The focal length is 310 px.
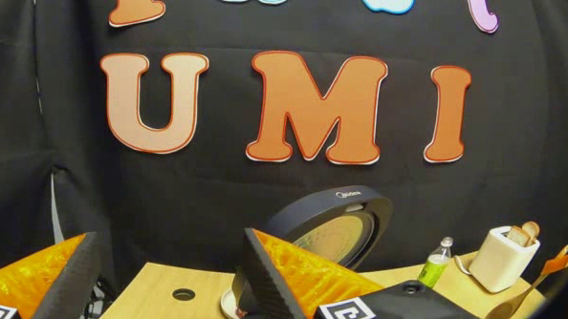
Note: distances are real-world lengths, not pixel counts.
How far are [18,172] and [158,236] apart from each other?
0.501 m

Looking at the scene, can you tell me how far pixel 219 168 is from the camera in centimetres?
83.0

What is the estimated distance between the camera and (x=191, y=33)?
730mm

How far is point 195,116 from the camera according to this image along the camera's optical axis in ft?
2.571

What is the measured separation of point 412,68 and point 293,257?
2.773 ft

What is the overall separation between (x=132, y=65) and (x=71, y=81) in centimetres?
23.8

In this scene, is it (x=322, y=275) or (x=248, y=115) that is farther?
(x=248, y=115)

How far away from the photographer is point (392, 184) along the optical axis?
0.883m

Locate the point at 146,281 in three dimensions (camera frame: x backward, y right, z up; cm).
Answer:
(-72.5, -33.2, -39.7)

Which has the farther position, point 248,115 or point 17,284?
point 248,115

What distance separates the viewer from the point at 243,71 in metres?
0.758

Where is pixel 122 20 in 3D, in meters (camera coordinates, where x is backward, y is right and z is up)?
(-0.703, -0.444, 0.458)

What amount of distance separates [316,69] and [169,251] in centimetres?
78.0

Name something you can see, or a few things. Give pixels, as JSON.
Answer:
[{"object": "spoon", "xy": [514, 308]}]

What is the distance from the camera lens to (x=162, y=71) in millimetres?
748

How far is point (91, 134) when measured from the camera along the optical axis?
0.833m

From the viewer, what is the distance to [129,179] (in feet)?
2.832
